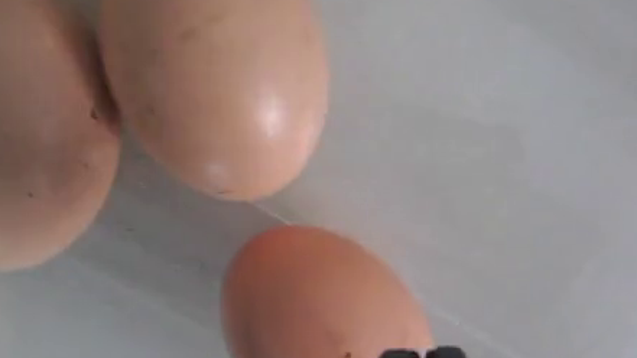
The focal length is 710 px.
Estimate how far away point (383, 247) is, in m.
0.192
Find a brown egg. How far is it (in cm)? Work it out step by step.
Position in the image: (214, 44)
Edges: (113, 87), (315, 16)
Size in pixels = √((315 − 113)² + (87 − 16)²) = 214 px
Actual size ≈ 4.0 cm
Distance from the camera = focal length × actual size ÷ size in pixels = 710 × 4.0 ÷ 214 = 13.3 cm
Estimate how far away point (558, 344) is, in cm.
20.8
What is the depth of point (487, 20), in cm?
17.9
